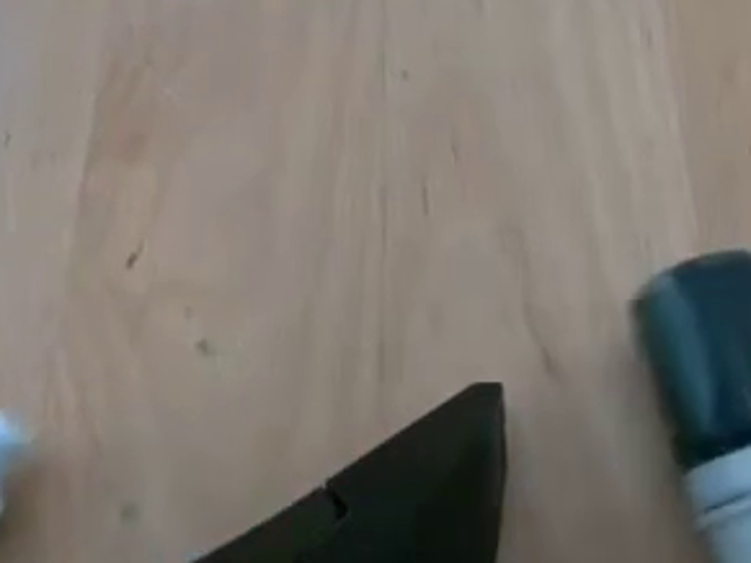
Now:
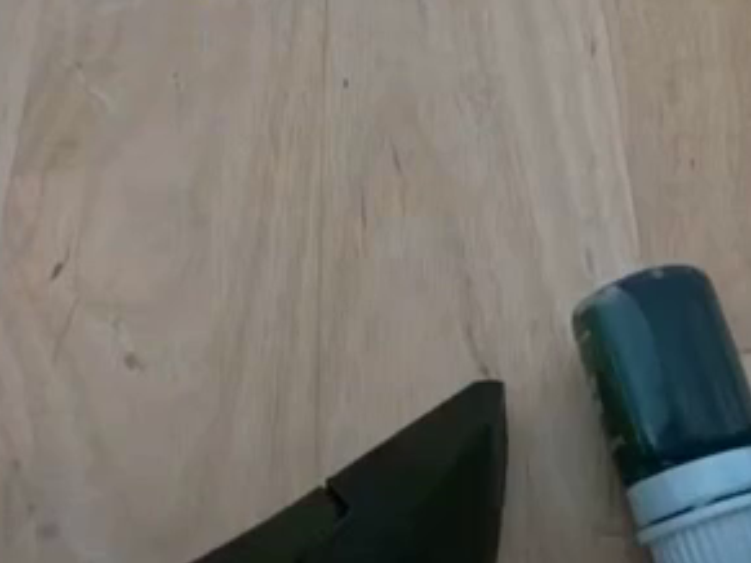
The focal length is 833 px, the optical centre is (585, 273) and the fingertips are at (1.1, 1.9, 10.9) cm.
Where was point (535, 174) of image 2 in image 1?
[592, 160]
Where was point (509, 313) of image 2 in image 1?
[569, 297]
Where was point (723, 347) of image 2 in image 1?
out of view
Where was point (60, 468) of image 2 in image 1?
[139, 450]
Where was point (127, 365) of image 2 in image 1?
[200, 350]
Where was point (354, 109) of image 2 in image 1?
[413, 100]
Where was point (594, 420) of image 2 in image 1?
[652, 404]
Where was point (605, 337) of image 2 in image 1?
[658, 324]
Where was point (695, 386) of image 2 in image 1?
[749, 372]
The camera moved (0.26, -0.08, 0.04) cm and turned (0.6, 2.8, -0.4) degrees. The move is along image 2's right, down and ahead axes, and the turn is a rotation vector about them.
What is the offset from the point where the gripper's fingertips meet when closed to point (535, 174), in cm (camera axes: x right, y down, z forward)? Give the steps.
In image 1: (592, 160)
Lens distortion: small
With the camera's turn undone = (592, 160) rotated by (-0.6, -2.8, 0.4) degrees = (552, 169)
Shift in x = 552 − 535 = 17 px
Pixels from centre = 552 − 585 = -33 px
Depth = (focal length × move right − pixels from centre × move ahead) ÷ shift = (833 × 0.26 − (-33) × 0.04) ÷ 17 = (216.58 − (-1.32)) ÷ 17 = 217.9 ÷ 17 = 12.8 cm
Right of the camera = (x − centre x) × depth ÷ focal length = (535 − 585) × 12.8 ÷ 833 = -0.8 cm
Down from the camera = (y − centre y) × depth ÷ focal length = (174 − 273) × 12.8 ÷ 833 = -1.5 cm
Offset = (right, down, depth) − fingertips = (-0.8, -1.5, 12.8) − (1.1, 1.9, 10.9) = (-1.9, -3.4, 1.9) cm
Would closing now pinch that exact spot? no
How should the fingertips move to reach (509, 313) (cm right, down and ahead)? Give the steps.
In image 1: (569, 297)
Lens distortion: small
With the camera's turn undone = (569, 297) rotated by (-0.6, -2.8, 0.4) degrees = (528, 306)
Shift in x = 528 − 509 = 19 px
Pixels from centre = 528 − 585 = -57 px
Depth = (focal length × move right − pixels from centre × move ahead) ÷ shift = (833 × 0.26 − (-57) × 0.04) ÷ 19 = (216.58 − (-2.28)) ÷ 19 = 218.86 ÷ 19 = 11.5 cm
Right of the camera = (x − centre x) × depth ÷ focal length = (509 − 585) × 11.5 ÷ 833 = -1.0 cm
Down from the camera = (y − centre y) × depth ÷ focal length = (313 − 273) × 11.5 ÷ 833 = 0.6 cm
Offset = (right, down, depth) − fingertips = (-1.0, 0.6, 11.5) − (1.1, 1.9, 10.9) = (-2.1, -1.3, 0.6) cm
Would closing now pinch that exact spot? maybe
